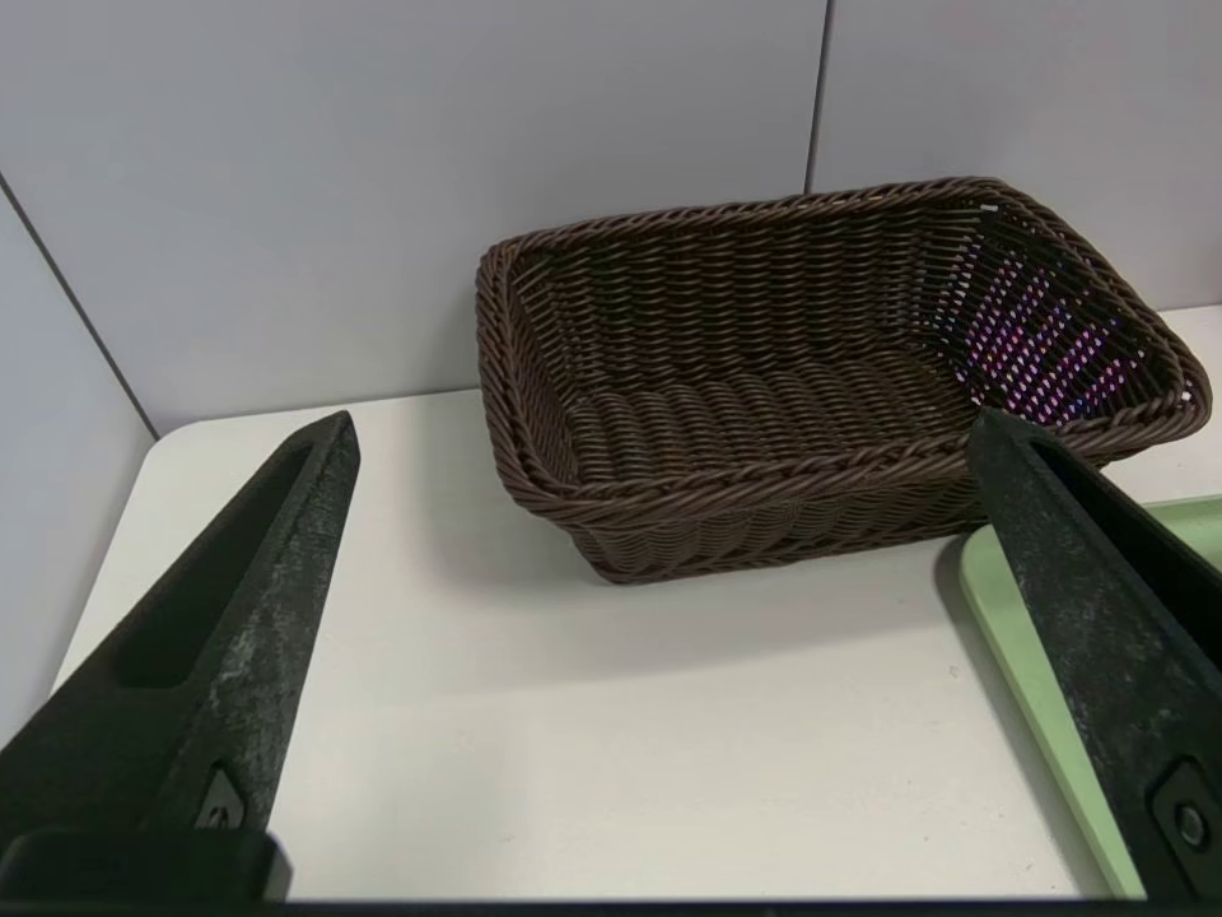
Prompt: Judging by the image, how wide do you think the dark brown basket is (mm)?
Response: About 191 mm

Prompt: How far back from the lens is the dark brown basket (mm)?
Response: About 487 mm

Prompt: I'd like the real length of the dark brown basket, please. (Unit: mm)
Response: About 296 mm

